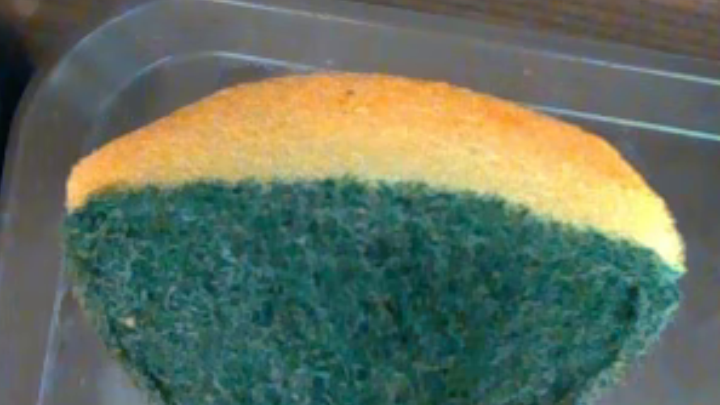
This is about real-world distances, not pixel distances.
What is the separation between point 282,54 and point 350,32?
19 mm

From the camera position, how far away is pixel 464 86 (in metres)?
0.205

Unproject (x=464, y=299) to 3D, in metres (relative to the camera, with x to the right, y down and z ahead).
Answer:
(0.009, 0.008, 0.068)

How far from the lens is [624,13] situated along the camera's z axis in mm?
207

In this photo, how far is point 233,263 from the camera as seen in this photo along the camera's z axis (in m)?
0.066

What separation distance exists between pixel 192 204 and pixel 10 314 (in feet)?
0.509

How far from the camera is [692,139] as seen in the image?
0.669 ft

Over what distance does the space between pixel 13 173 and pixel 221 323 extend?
0.147m

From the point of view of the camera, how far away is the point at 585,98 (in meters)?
0.203

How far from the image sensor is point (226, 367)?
7.0 cm

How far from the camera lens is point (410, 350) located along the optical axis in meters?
0.069

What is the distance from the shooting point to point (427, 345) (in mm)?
69

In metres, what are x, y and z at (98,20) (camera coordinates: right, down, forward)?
(-0.065, -0.045, 0.195)

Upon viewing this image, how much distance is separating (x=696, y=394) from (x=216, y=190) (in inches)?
6.88

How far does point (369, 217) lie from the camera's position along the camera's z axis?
64 mm

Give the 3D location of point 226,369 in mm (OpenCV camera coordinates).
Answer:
(-12, 15, 70)
